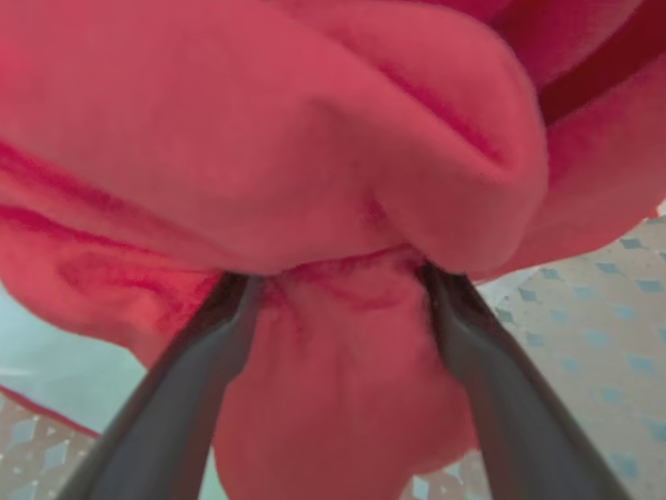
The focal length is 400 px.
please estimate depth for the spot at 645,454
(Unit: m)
Around 0.111 m.
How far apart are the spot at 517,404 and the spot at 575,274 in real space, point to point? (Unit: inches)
Roughly 4.7 in in a straight line.
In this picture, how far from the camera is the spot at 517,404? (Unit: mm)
About 68 mm from the camera.
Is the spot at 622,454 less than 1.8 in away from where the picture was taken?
No.
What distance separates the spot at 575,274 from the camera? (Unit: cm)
Roughly 16.4 cm from the viewpoint.
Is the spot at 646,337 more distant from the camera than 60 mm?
Yes.
